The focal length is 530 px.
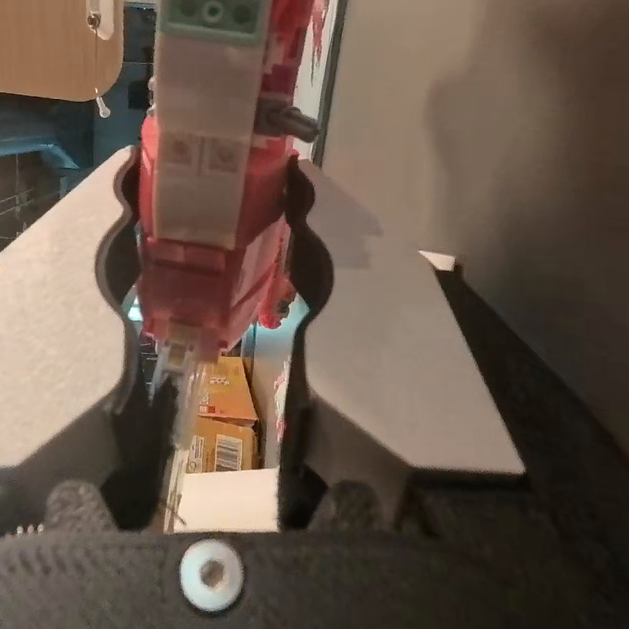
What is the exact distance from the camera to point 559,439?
0.253ft

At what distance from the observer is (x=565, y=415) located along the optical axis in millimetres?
80

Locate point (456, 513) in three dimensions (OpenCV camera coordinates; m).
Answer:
(0.015, 0.021, 0.068)

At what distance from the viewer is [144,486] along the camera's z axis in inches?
4.50

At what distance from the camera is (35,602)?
5.0 cm

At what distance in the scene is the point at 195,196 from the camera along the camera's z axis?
0.092 meters

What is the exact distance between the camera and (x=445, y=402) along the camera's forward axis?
0.079 metres

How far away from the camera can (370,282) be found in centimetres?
9.5

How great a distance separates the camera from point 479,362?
8.5 cm

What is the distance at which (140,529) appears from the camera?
11.6 centimetres
